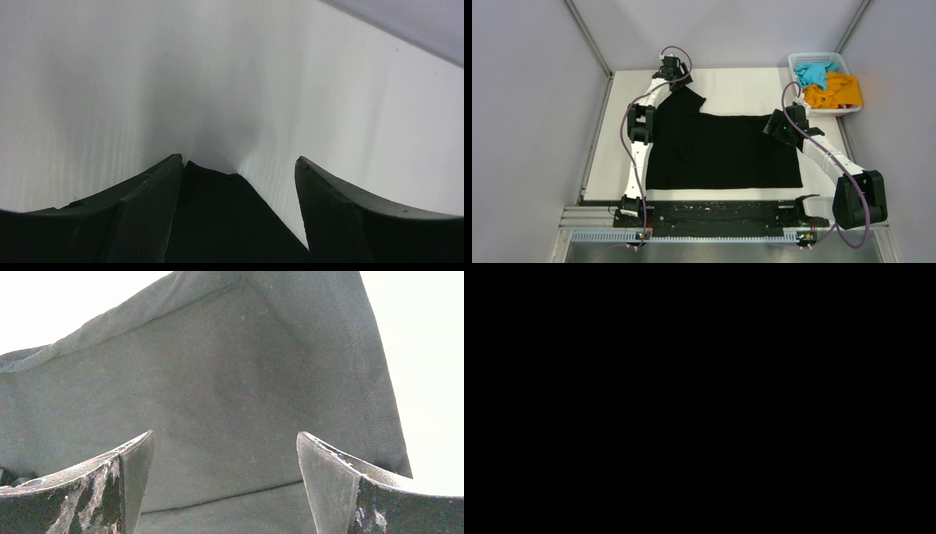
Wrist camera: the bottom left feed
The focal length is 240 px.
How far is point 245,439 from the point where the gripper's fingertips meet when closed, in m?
0.08

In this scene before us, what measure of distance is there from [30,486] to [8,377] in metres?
0.36

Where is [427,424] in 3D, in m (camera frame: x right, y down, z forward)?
(0.145, 0.016, 0.173)

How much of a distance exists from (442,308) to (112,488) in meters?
0.22

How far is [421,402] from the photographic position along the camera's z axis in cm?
17.1

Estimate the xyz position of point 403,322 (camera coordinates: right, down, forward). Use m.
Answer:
(0.121, -0.057, 0.164)

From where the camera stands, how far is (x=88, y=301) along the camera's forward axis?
0.816 feet

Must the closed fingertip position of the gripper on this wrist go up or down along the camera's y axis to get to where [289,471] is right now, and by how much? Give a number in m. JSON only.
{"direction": "down", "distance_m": 0.042}

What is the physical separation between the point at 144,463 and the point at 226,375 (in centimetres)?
11.3

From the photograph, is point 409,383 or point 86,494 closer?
point 86,494

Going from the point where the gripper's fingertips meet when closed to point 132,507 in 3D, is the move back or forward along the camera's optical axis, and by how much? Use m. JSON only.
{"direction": "back", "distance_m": 0.037}

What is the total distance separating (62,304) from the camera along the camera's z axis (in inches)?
10.27

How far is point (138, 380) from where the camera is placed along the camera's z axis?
24.9 centimetres

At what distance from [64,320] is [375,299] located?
1.016ft

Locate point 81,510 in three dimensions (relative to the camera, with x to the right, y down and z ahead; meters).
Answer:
(-0.048, 0.034, 0.074)

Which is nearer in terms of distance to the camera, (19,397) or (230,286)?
(230,286)

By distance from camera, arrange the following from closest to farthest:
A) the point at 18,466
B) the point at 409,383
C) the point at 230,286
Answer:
the point at 409,383 < the point at 230,286 < the point at 18,466

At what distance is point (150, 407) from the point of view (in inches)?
9.88

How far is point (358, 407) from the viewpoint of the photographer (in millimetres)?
186

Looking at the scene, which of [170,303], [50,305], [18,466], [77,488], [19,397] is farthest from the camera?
[18,466]

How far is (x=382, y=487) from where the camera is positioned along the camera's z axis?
6.8 cm

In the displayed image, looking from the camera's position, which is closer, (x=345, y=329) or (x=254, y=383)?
(x=345, y=329)

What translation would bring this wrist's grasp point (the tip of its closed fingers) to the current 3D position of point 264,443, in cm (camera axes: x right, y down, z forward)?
(3.4, 1.6, 6.9)

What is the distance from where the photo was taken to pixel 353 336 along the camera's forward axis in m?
0.17

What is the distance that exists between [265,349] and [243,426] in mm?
73

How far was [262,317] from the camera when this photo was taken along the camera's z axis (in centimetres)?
19.4

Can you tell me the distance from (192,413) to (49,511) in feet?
0.58
